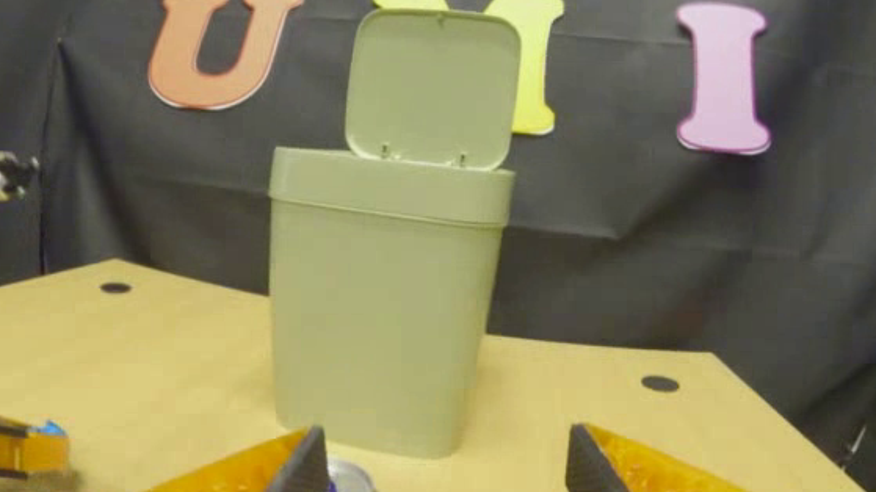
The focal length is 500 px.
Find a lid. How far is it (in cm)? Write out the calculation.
Pixel: (433, 72)
Edges: (350, 78), (515, 95)
Apparent span = √((515 − 350)² + (95 − 78)²) = 166 px
True span ≈ 19.0 cm
Depth = focal length × true span / apparent span = 500 × 19.0 / 166 = 57.2 cm
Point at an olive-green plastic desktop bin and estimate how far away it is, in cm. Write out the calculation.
Pixel: (392, 202)
Edges: (272, 210), (499, 243)
Apparent span = √((499 − 272)² + (243 − 210)²) = 229 px
True span ≈ 18.1 cm
Depth = focal length × true span / apparent span = 500 × 18.1 / 229 = 39.5 cm
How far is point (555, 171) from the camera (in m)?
0.812
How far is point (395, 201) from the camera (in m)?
0.369
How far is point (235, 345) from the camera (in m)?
0.594
